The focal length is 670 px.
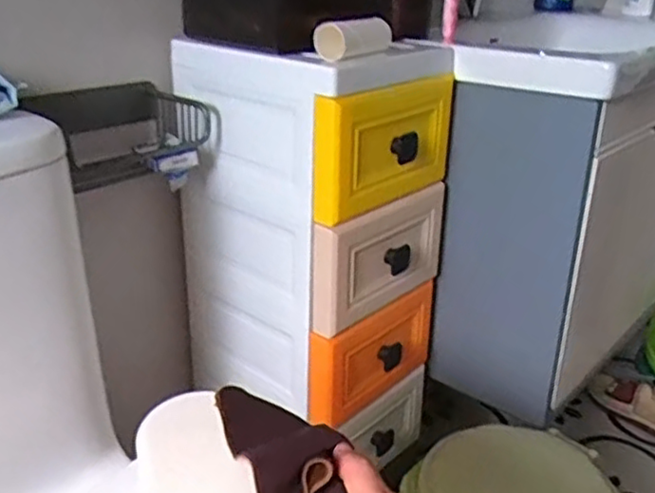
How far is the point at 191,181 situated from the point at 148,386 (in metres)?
0.324

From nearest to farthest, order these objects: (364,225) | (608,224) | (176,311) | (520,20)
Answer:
(364,225) → (176,311) → (520,20) → (608,224)

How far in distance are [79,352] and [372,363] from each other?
15.07 inches

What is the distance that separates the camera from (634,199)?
1415mm

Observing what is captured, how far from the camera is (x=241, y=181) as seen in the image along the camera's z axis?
33.40 inches

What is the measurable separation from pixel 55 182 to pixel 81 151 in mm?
256

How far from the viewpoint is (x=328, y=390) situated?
86.3 centimetres

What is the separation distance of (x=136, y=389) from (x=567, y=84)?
2.380 feet

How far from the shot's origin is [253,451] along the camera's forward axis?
0.456m

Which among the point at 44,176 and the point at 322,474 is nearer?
the point at 322,474

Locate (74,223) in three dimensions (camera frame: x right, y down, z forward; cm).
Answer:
(-24.8, -2.2, 65.9)

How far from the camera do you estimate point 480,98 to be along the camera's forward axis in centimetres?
85.3

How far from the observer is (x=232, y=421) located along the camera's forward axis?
1.667 feet

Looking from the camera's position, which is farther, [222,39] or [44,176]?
[222,39]

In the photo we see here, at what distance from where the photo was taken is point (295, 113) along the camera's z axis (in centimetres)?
74.6

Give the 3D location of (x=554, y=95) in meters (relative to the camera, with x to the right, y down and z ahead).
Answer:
(0.268, -0.178, 0.790)

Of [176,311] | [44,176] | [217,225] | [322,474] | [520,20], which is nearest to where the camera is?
[322,474]

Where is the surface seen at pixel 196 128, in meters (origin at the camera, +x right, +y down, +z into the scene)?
(-0.162, -0.146, 0.834)

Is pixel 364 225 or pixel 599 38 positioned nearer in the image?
pixel 364 225

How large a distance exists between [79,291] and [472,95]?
0.528 metres

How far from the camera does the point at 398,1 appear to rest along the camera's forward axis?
2.976 ft

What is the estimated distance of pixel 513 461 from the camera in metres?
0.866

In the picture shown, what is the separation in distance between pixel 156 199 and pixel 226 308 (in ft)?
0.594
